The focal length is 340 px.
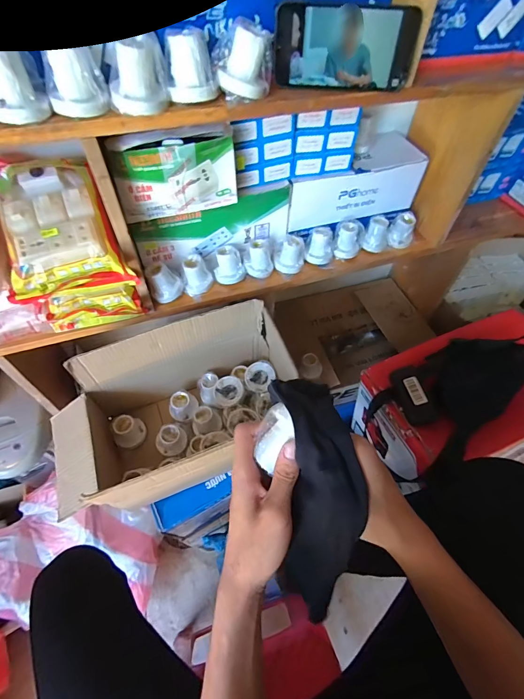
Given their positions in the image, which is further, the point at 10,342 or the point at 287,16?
the point at 10,342

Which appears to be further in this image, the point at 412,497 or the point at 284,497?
the point at 412,497

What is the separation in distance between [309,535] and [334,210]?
57.6cm

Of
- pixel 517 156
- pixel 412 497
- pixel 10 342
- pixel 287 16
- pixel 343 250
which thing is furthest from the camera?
pixel 517 156

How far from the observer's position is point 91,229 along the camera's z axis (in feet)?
1.537

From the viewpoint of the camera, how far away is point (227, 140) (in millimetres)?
463

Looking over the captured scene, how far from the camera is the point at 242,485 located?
30.3 cm

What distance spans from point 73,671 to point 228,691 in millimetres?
318

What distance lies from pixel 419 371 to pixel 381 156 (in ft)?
1.604

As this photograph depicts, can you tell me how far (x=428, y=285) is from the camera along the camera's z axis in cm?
92.3

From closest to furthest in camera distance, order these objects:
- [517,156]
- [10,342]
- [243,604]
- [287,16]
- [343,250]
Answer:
1. [243,604]
2. [287,16]
3. [10,342]
4. [343,250]
5. [517,156]

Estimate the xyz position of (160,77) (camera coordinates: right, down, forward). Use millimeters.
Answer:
(-108, -290, 362)

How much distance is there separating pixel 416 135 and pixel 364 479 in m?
0.729

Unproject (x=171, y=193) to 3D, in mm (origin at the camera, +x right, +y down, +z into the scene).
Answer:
(-130, -223, 486)

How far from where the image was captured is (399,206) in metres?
0.720

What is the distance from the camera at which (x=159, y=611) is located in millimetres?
901

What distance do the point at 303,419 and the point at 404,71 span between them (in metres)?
0.447

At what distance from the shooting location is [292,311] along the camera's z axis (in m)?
0.879

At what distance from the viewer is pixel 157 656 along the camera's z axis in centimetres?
46.0

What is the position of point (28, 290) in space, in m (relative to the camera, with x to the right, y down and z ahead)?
(-0.310, -0.079, 0.451)

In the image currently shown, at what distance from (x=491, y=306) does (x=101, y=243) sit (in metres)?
1.176

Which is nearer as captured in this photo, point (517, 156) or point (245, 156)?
point (245, 156)

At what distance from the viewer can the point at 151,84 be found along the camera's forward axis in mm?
356
